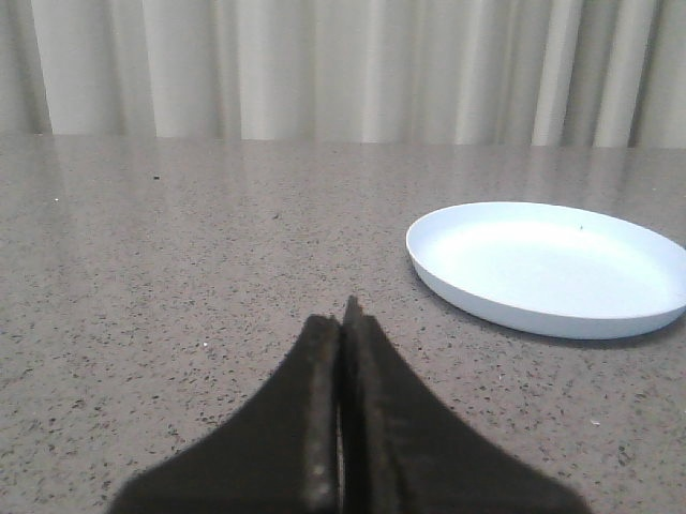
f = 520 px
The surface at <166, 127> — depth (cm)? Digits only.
75.1
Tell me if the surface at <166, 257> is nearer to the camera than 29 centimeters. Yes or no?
no
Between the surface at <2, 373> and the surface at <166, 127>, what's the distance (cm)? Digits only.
54.9
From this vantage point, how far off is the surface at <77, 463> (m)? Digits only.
0.204
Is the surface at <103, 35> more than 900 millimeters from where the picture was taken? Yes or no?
no
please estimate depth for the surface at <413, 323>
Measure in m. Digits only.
0.300
